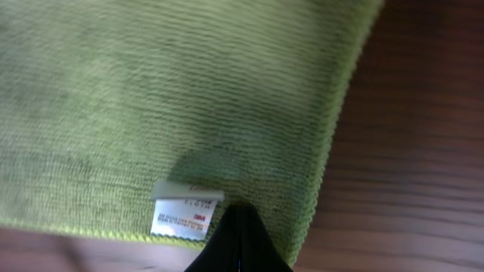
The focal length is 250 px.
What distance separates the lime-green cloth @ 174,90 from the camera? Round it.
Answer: The lime-green cloth @ 174,90 sits 8 cm from the camera.
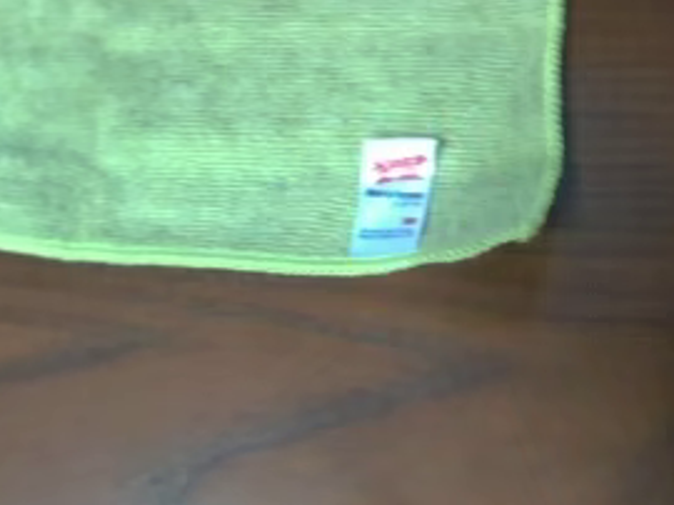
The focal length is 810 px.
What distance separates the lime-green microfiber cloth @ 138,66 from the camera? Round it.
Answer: The lime-green microfiber cloth @ 138,66 sits 26 cm from the camera.
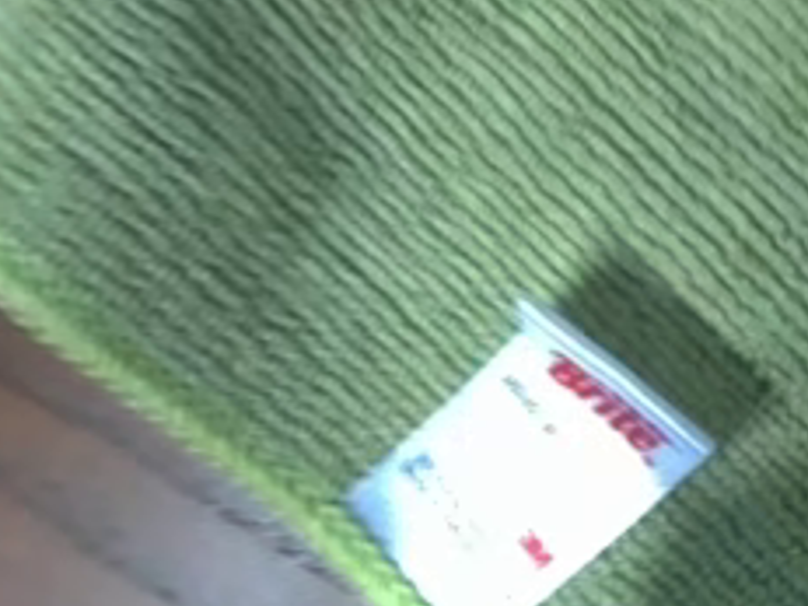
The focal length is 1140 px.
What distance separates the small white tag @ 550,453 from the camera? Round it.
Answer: The small white tag @ 550,453 sits 11 cm from the camera.
